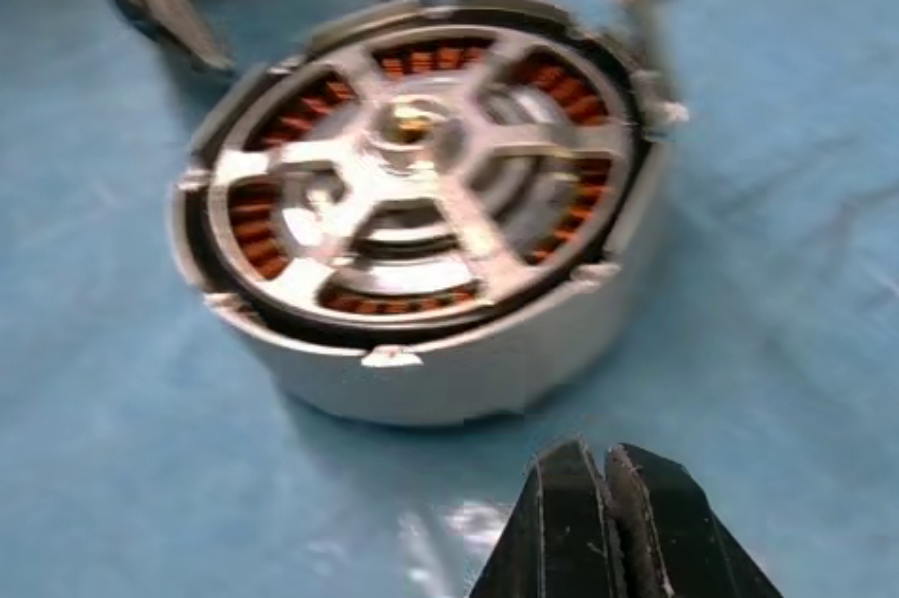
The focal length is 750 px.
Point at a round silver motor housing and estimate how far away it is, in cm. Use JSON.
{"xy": [417, 203], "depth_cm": 13.6}
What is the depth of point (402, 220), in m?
0.14
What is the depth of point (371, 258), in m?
0.13
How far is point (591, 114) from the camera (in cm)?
14.2
